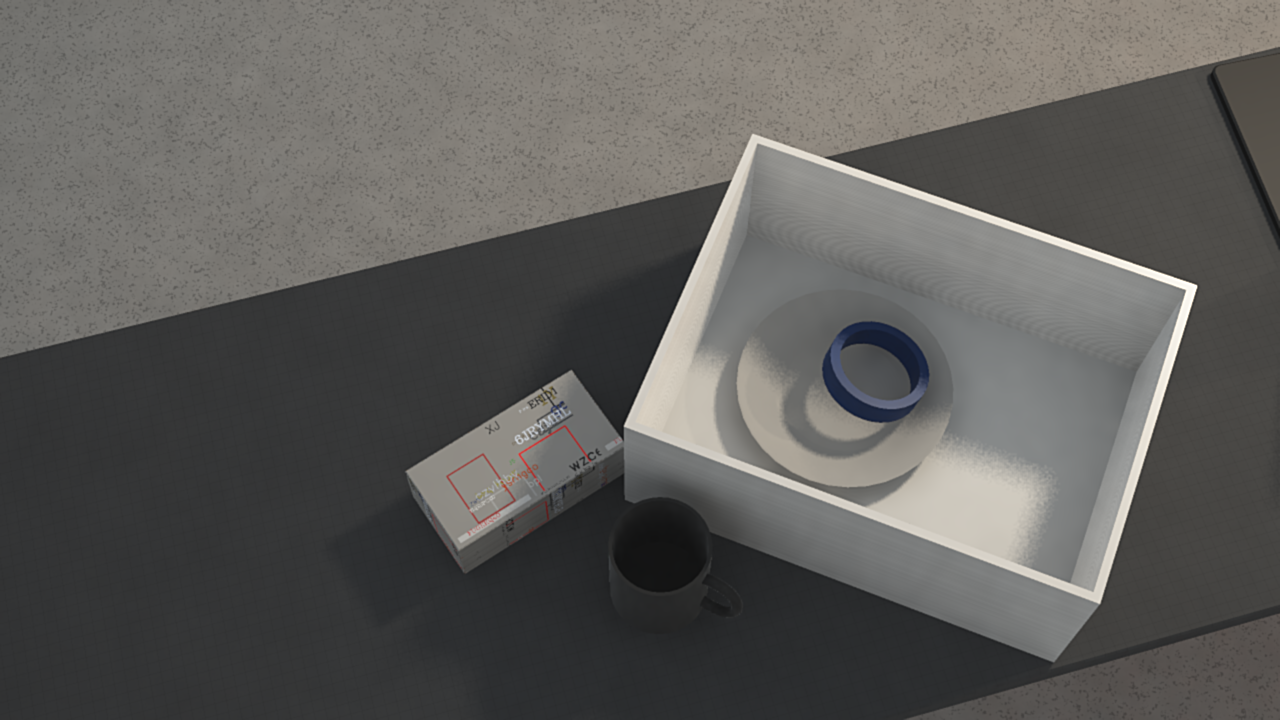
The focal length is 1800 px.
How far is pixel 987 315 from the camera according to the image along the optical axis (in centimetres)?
168.4

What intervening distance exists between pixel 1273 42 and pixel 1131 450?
136.7 centimetres

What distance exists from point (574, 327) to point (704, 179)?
2.918 ft

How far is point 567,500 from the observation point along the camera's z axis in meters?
1.594

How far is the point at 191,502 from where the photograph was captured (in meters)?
1.615

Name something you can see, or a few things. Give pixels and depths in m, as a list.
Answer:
- box (517, 471): 1.560 m

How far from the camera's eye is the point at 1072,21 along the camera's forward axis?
104.37 inches

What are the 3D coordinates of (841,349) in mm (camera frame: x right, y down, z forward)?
(184, -10, 1647)

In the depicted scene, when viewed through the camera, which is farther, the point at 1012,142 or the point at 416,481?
the point at 1012,142

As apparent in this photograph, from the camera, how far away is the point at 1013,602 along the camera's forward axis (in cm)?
147.0

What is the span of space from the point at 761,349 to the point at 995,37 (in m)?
1.159

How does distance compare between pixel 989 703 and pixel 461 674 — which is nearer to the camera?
pixel 461 674

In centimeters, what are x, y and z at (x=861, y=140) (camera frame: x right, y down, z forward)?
(31.5, -31.3, 256.4)

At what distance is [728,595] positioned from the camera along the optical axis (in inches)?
58.55

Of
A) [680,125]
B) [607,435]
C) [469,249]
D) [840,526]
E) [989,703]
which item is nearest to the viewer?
[840,526]

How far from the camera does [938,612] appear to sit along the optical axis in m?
1.558

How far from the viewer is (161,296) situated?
2.457 meters

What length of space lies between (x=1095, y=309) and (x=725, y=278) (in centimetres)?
33.8
